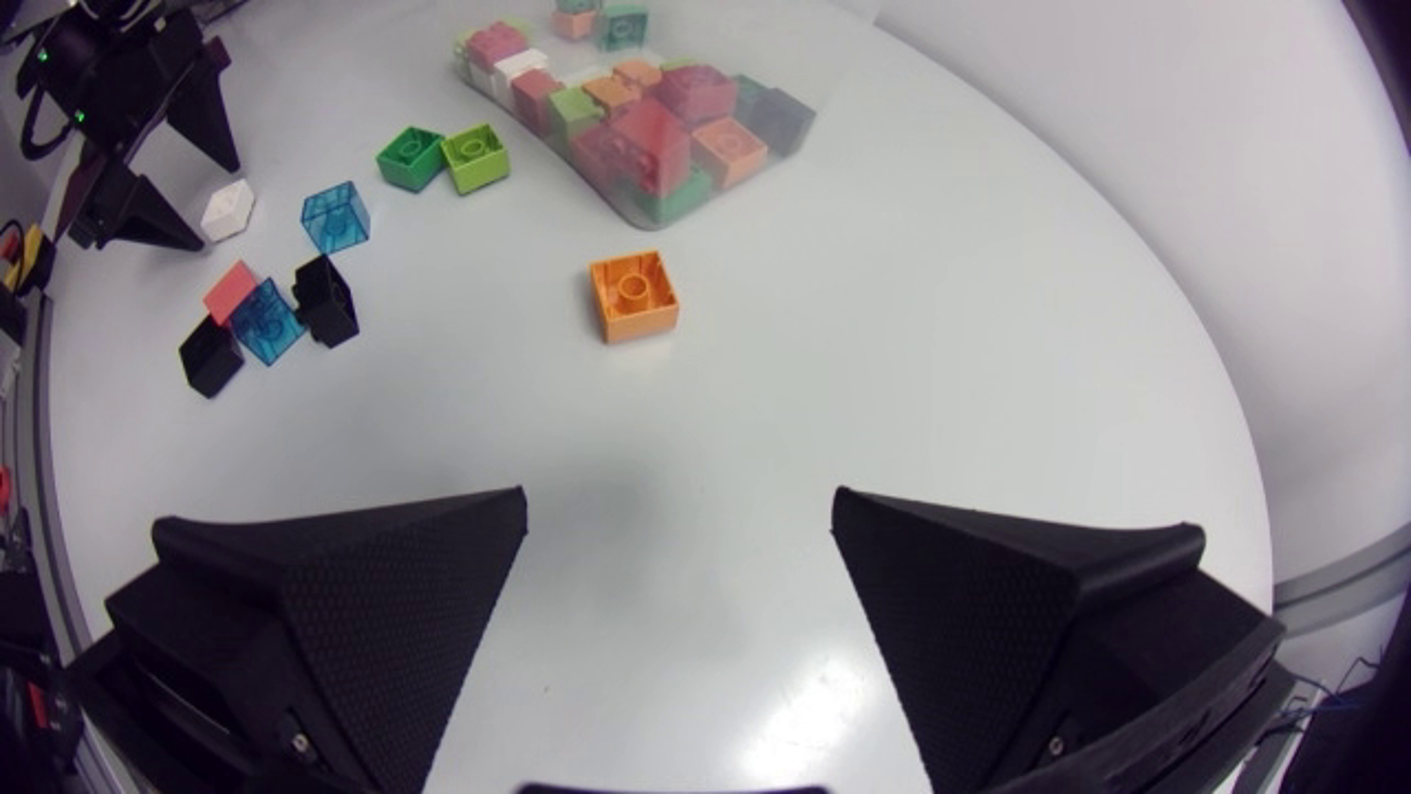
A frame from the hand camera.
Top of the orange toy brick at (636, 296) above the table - 2.0 cm
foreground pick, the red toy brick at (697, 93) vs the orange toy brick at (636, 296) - the red toy brick
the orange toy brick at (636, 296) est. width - 3.4 cm
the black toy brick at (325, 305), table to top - 3.2 cm
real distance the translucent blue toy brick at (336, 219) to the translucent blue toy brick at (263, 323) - 6.9 cm
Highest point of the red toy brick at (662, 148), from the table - 8.0 cm
